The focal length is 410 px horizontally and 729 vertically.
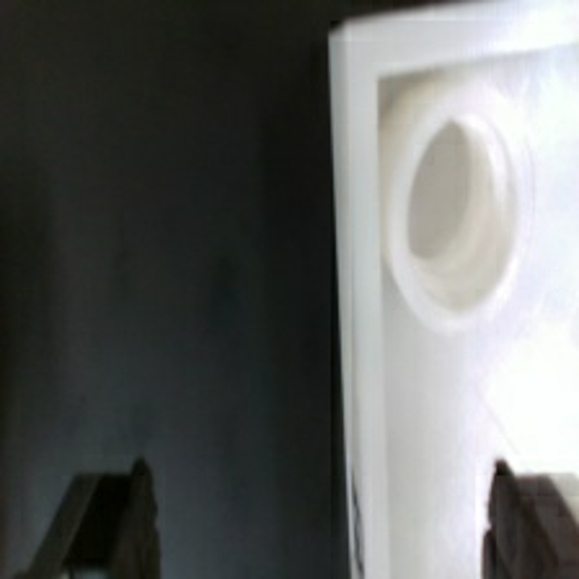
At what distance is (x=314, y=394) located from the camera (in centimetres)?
13.1

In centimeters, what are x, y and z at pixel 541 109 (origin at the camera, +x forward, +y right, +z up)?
(11.9, 7.2, 2.9)

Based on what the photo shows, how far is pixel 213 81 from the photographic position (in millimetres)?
115

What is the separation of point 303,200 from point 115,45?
57 mm

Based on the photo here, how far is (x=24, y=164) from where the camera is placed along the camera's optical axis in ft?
0.38

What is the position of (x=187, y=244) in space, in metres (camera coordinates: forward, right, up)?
(0.122, -0.032, 0.007)

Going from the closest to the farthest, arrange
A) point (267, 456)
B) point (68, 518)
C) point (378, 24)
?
point (68, 518), point (378, 24), point (267, 456)

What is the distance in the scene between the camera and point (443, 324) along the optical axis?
0.11 meters

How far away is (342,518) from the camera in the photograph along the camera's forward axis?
0.456 ft

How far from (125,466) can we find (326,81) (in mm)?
93

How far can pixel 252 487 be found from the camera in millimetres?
136

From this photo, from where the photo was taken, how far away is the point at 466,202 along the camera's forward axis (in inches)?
4.81

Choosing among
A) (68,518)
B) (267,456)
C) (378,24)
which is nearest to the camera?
(68,518)

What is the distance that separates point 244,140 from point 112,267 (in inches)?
1.77

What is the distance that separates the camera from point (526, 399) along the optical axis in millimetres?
134

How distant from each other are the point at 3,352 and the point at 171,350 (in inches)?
2.00

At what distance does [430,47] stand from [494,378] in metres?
0.06

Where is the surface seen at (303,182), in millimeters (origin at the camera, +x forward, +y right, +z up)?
(120, 3, 17)

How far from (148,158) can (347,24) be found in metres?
0.06

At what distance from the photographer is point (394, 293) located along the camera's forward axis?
12.7 cm

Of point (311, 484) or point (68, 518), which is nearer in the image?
point (68, 518)

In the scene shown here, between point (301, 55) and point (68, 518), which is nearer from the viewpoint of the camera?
point (68, 518)

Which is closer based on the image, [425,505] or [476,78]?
[476,78]
